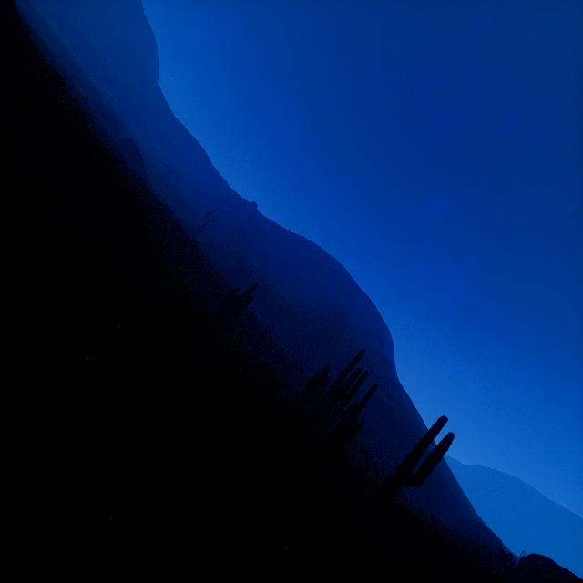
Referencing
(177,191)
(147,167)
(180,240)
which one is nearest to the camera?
(180,240)

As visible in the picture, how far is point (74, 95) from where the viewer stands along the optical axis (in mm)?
32156

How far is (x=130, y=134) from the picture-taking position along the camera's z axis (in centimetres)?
6406

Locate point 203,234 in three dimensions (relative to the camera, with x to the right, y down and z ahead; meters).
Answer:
(-19.29, -12.49, 63.97)

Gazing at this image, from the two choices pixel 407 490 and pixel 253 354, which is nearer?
pixel 253 354

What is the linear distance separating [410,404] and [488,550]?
53.6m

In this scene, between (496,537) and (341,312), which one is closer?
(496,537)

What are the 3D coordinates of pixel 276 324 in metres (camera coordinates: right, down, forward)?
(-2.64, 5.85, 51.25)

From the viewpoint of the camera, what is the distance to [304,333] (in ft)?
179

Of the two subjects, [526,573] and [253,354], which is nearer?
[526,573]

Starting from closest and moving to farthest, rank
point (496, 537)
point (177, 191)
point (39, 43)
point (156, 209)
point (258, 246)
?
point (156, 209) → point (39, 43) → point (496, 537) → point (177, 191) → point (258, 246)

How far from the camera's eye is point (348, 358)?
2137 inches

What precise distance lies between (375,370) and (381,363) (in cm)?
546

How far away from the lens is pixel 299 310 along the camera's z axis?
2464 inches

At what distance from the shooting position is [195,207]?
74.1 meters

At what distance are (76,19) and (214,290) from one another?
3822 inches

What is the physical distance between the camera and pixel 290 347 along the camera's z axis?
48.1 m

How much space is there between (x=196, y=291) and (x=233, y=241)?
4553 centimetres

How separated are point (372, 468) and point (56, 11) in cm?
11138

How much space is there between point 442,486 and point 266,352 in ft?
117

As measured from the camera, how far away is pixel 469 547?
1794 centimetres

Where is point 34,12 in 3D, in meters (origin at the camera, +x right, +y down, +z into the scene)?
(-45.80, -49.69, 51.88)

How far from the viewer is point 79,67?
56.5 m
